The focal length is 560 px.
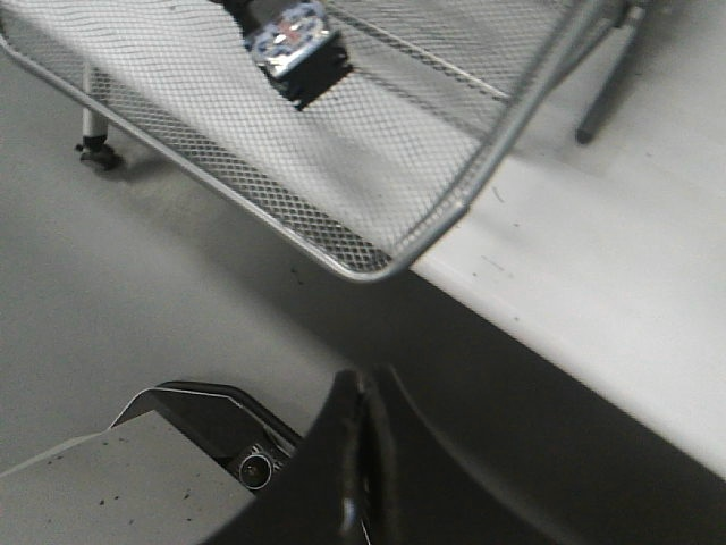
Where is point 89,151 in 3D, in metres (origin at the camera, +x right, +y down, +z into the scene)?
(-0.574, -0.229, 1.195)

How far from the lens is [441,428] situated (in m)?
0.978

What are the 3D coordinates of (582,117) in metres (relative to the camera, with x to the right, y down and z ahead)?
(0.132, -0.084, 0.332)

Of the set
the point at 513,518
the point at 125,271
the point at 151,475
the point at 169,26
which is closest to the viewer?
the point at 513,518

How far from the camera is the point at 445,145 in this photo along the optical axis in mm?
338

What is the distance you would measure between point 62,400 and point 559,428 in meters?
0.932

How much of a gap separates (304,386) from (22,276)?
0.666m

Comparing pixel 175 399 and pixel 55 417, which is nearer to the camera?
pixel 175 399

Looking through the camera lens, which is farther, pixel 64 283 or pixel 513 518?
pixel 64 283

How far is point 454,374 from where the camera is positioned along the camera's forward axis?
1001mm

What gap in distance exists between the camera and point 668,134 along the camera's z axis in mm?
322

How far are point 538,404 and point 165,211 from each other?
2.749 ft

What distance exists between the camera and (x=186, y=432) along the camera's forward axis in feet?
2.830

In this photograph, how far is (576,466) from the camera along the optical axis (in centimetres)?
92.1

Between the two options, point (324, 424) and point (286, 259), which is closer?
point (324, 424)

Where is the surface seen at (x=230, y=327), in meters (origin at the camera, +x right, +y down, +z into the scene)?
(-0.253, 0.134, 1.100)

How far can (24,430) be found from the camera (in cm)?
110.2

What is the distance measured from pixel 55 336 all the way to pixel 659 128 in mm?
1167

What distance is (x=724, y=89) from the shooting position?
32.7 cm

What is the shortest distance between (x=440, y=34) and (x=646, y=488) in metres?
0.842

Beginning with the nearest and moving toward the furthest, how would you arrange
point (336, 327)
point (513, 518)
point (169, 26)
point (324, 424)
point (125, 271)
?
1. point (513, 518)
2. point (324, 424)
3. point (169, 26)
4. point (336, 327)
5. point (125, 271)

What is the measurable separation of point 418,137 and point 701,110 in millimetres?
163

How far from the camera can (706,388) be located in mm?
279
